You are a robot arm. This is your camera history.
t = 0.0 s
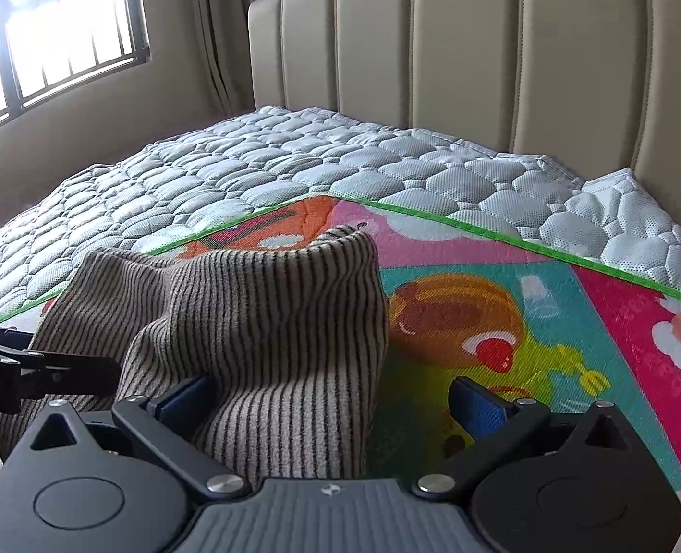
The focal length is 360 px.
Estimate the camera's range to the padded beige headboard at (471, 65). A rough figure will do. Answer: 437 millimeters.
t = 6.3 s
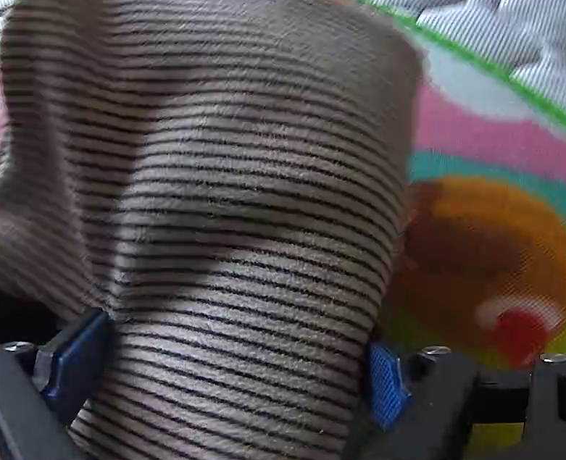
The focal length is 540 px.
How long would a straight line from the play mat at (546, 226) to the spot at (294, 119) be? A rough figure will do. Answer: 144 millimeters.
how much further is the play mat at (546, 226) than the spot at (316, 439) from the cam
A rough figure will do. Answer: 105 millimeters.
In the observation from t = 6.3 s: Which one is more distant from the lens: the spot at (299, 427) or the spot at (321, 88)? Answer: The spot at (321, 88).
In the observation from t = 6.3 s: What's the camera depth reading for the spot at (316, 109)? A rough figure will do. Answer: 129 millimeters.
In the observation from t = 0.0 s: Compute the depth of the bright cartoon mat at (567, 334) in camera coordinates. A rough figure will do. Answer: 190 millimeters.
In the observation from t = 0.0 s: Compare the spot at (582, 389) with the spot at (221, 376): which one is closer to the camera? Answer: The spot at (221, 376).
